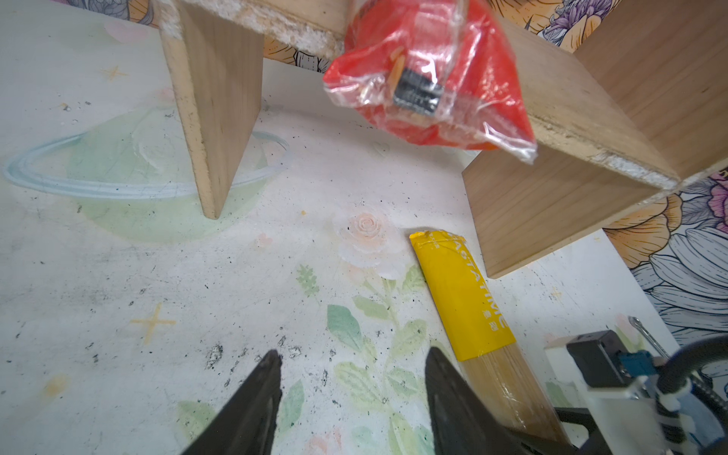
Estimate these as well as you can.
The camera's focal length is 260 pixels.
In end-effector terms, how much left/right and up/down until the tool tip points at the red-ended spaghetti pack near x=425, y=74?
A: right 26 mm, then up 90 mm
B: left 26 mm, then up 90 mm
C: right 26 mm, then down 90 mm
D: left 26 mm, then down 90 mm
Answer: A
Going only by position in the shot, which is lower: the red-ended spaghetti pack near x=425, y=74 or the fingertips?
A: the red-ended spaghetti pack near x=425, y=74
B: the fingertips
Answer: B
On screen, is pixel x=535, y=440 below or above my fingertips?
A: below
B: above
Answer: A
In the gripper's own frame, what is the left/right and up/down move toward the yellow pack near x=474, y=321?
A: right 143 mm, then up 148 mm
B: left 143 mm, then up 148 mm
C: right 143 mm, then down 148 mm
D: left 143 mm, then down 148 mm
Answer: C
